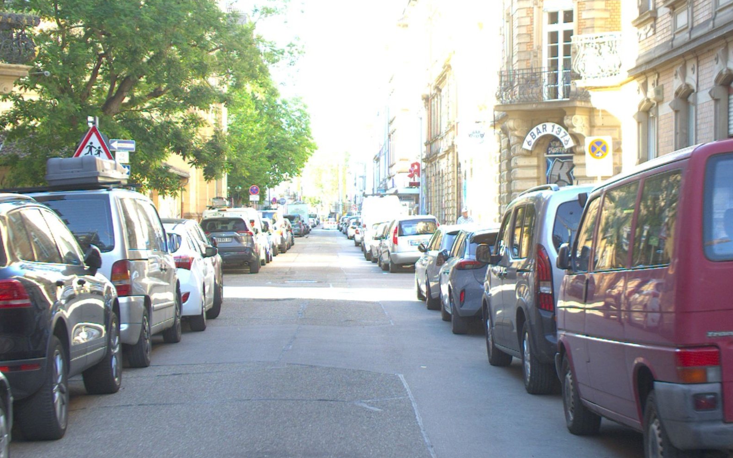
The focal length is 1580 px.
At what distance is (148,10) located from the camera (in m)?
39.1

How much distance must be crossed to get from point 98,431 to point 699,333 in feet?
16.7

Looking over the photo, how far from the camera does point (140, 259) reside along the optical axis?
15780 mm

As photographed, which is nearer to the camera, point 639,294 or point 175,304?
point 639,294

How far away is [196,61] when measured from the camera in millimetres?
45256

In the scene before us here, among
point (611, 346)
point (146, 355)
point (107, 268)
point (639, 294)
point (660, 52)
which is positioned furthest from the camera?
point (660, 52)

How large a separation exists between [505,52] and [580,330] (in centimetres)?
4444

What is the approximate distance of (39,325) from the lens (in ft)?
33.8

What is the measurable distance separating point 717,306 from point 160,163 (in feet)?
124

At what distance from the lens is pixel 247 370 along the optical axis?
1547cm

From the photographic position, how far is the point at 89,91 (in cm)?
4294

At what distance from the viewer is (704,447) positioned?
25.6 ft

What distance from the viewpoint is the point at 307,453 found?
33.3 ft

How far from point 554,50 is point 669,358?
123ft

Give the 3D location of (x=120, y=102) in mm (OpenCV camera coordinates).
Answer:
(-6963, -3566, 44719)

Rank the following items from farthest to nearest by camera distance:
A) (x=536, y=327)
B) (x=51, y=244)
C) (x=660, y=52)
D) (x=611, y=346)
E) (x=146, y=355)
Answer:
1. (x=660, y=52)
2. (x=146, y=355)
3. (x=536, y=327)
4. (x=51, y=244)
5. (x=611, y=346)

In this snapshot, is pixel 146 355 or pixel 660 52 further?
pixel 660 52

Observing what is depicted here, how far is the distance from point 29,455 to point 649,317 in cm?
420

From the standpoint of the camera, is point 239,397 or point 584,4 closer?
point 239,397

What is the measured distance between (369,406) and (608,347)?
131 inches

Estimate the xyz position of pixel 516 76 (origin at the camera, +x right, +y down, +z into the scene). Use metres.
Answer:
(4.89, -4.94, 51.81)

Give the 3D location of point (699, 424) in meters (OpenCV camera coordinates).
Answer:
(1.64, 0.96, 7.80)

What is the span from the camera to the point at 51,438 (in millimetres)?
10944
